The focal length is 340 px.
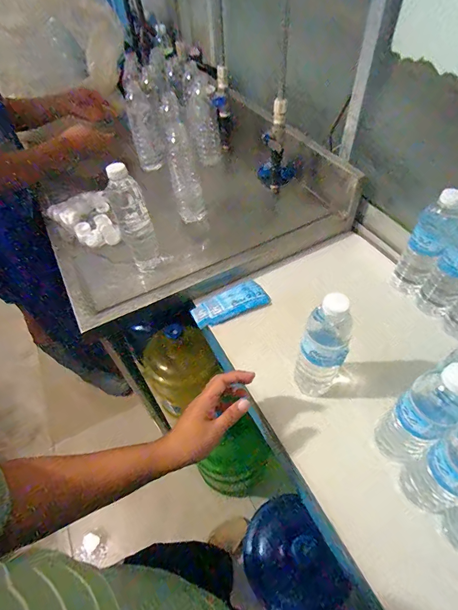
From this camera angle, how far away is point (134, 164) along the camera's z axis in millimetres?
898

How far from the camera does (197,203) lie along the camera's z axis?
75.9cm

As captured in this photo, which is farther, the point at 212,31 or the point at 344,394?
the point at 212,31

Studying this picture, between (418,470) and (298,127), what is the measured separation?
0.671 metres

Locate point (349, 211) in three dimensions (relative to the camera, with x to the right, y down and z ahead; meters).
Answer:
(0.264, -0.205, 0.737)

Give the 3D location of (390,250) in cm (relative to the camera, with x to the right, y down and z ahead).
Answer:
(35.8, -12.1, 74.7)

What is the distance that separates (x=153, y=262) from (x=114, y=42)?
3.144 feet

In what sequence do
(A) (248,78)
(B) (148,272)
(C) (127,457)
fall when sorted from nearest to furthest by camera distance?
(C) (127,457)
(B) (148,272)
(A) (248,78)

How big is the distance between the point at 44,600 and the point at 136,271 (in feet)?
1.814

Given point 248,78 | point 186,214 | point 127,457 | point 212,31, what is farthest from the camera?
point 212,31

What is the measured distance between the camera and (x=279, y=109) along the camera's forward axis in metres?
0.691

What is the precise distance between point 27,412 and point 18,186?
3.468 ft

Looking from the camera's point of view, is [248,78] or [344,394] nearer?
[344,394]

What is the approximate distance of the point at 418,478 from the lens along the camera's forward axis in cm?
45.4

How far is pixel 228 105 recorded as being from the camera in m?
0.880

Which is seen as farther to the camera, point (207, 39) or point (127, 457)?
point (207, 39)

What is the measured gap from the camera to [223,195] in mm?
774

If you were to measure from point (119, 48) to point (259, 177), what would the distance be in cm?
85.6

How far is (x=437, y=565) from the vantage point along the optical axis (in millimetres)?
406

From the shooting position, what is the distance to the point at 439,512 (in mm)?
427

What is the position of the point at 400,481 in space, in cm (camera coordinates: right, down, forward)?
(23.6, 24.3, 46.4)

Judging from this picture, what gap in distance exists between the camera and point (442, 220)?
544 millimetres

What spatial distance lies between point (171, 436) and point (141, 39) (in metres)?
1.439
